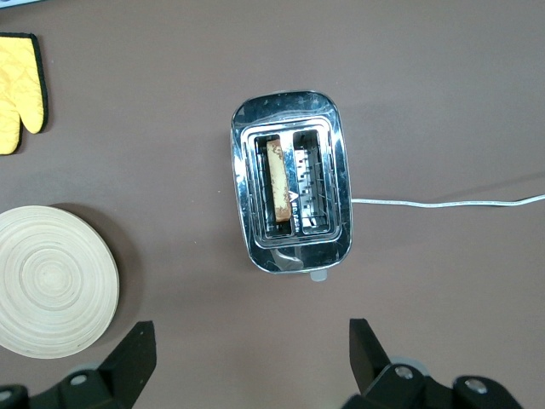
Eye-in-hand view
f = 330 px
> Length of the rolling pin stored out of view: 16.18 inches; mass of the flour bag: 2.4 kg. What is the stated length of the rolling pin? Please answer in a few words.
16.18 inches
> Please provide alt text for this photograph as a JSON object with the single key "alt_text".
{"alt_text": "Overhead view of a shiny toaster holding a slice of bread, with a round cream mat, part of a yellow mitt and black gripper fingers nearby."}
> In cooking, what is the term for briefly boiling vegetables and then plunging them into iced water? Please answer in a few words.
Blanching
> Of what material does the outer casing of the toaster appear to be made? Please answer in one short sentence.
The casing appears to be made of shiny, polished metal.
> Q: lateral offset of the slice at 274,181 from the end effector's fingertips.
0.014 m to the right
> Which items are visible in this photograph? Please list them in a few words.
Toaster, bread slice, white cord, round mat, yellow mitt, gripper fingers
